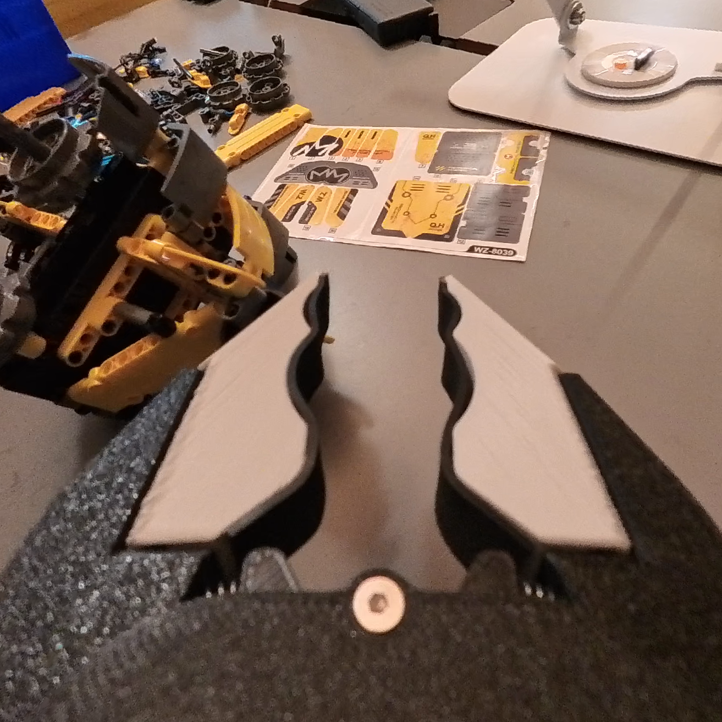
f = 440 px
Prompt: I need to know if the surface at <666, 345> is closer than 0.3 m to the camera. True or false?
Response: True.

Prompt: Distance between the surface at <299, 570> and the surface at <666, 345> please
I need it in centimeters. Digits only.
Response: 17.8

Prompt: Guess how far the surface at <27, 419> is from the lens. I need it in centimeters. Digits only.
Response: 24.1

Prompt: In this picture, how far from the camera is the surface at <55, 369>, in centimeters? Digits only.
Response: 18.5

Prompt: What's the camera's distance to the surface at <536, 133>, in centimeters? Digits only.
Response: 28.6

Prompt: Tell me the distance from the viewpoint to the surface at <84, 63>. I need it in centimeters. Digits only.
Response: 33.3

